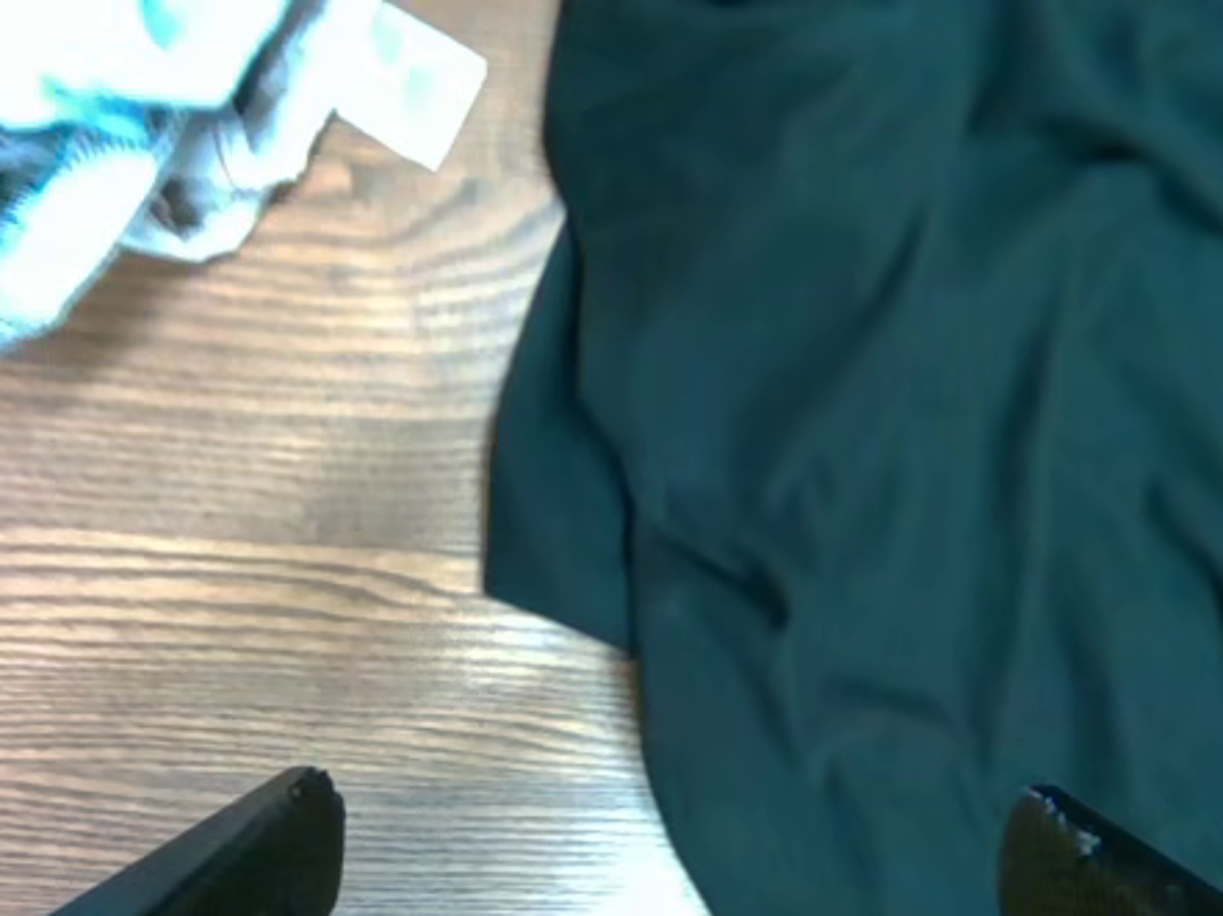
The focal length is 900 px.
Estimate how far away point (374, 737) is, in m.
0.28
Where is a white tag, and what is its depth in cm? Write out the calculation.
Pixel: (413, 84)
Opposite edges: (355, 58), (462, 115)
Size in pixels = √((462 - 355)² + (115 - 58)²) = 121 px
Real size ≈ 3.6 cm
Distance from the camera = focal length · real size / size in pixels = 900 · 3.6 / 121 = 26.8 cm
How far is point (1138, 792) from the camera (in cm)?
29.6
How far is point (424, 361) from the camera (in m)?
0.29
